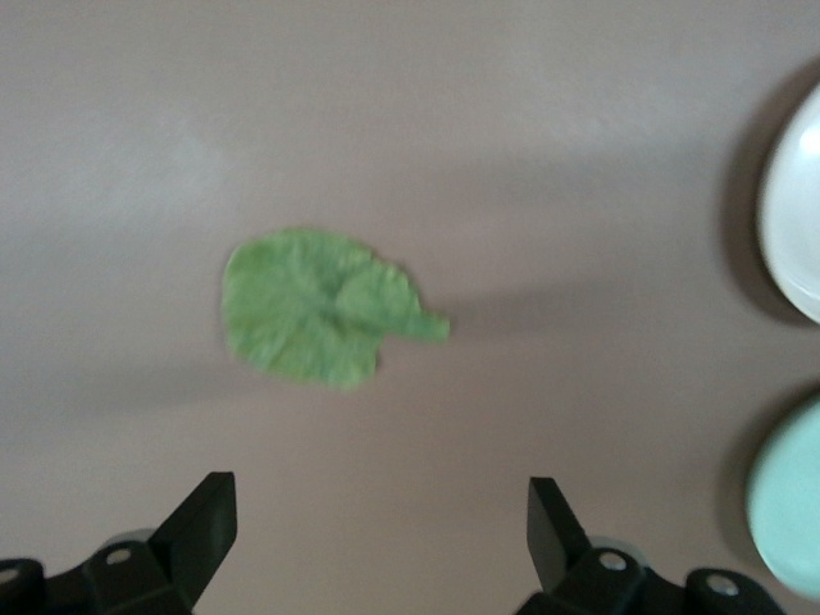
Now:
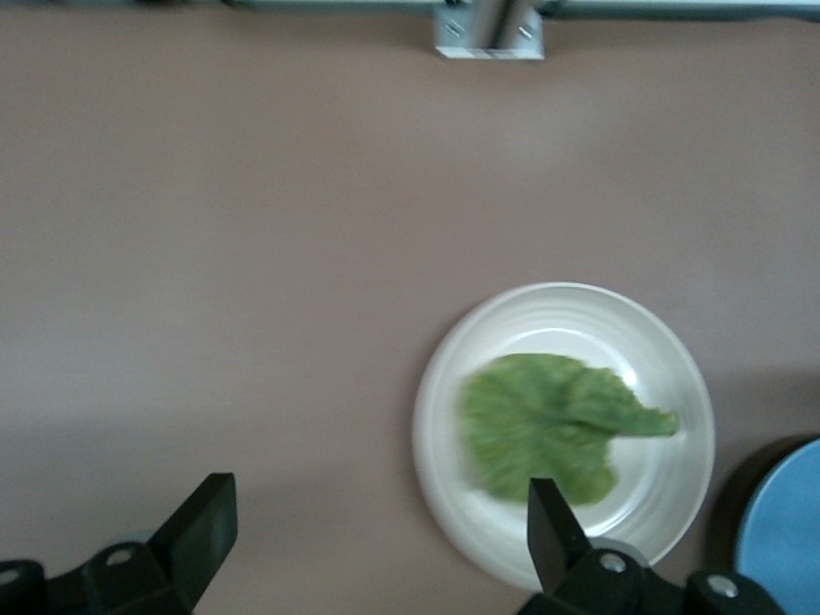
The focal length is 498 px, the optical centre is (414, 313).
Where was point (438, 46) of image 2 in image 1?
out of view
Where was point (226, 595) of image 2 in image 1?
[563, 357]
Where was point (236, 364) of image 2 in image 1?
[569, 144]
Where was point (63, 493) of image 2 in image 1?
[415, 281]
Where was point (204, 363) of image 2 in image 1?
[537, 144]
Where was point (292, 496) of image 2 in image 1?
[620, 271]
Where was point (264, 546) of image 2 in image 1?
[595, 316]
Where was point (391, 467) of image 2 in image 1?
[709, 240]
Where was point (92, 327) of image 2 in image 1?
[420, 110]
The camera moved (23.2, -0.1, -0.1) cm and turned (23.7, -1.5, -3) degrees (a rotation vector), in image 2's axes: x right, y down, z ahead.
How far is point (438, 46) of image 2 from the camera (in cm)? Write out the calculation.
Match in image 1: out of view, so can't triangulate
Depth by eye: about 37.9 cm
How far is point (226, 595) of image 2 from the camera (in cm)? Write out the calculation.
Match in image 1: (563, 357)
Lens distortion: small
Corrected for the turn = (563, 357) rotated by (-23.7, 1.5, 3) degrees = (591, 598)
Shift in x = 591 - 226 = 365 px
Pixels from centre = 591 - 414 = 177 px
Depth = (focal length * move right - pixels from centre * move ahead) / shift = (498 * 23.2 - 177 * (-0.1)) / 365 = (11553.6 - (-17.7)) / 365 = 11571.3 / 365 = 31.7 cm
